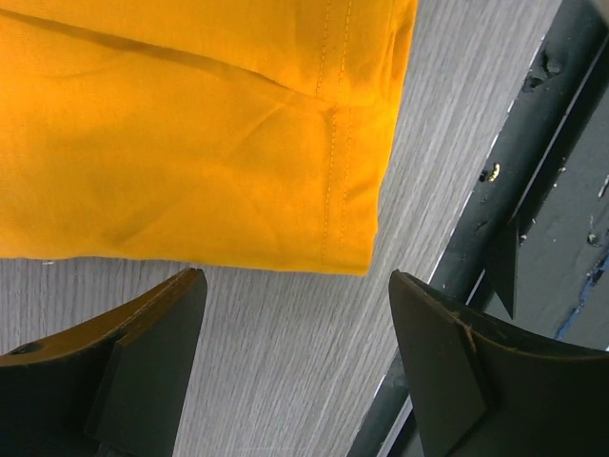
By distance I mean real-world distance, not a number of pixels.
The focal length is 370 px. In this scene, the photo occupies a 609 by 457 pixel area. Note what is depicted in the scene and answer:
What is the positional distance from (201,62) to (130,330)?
0.302ft

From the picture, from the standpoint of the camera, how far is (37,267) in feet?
0.494

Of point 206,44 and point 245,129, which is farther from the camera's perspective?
point 245,129

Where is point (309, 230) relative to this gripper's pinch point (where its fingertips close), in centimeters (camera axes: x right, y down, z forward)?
(0.5, -1.8, 0.5)

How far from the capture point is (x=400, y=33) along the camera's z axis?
0.134 meters

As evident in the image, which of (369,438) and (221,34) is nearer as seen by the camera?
(221,34)

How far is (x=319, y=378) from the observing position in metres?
0.207

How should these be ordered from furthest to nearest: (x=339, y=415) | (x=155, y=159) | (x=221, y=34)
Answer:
(x=339, y=415)
(x=155, y=159)
(x=221, y=34)

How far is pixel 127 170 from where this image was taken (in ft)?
0.454

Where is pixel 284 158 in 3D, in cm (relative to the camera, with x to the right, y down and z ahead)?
(-0.8, -2.8, 14.7)

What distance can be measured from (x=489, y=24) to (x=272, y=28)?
0.089 metres

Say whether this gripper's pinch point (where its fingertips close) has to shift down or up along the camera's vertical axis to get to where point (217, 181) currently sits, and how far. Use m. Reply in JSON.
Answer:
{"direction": "up", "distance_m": 0.037}

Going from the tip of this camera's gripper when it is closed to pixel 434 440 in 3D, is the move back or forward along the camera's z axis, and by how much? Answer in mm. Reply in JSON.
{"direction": "back", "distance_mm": 50}

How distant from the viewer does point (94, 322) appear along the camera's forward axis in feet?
0.296

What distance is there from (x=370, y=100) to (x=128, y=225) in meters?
0.102

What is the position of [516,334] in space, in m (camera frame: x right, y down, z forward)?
(0.046, 0.023, 0.081)

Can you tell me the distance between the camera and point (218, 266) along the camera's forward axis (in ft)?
0.547

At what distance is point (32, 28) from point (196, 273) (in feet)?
0.308

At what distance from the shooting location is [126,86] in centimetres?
12.8

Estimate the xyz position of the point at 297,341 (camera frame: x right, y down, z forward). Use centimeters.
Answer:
(-0.4, 5.7, 19.3)

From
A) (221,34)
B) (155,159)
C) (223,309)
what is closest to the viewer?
(221,34)

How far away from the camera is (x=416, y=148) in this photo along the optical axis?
162 millimetres

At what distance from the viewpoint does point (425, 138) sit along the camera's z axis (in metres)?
0.161

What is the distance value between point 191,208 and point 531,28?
0.155 meters

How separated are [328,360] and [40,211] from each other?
150mm

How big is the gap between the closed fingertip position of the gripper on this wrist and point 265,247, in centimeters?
1.9
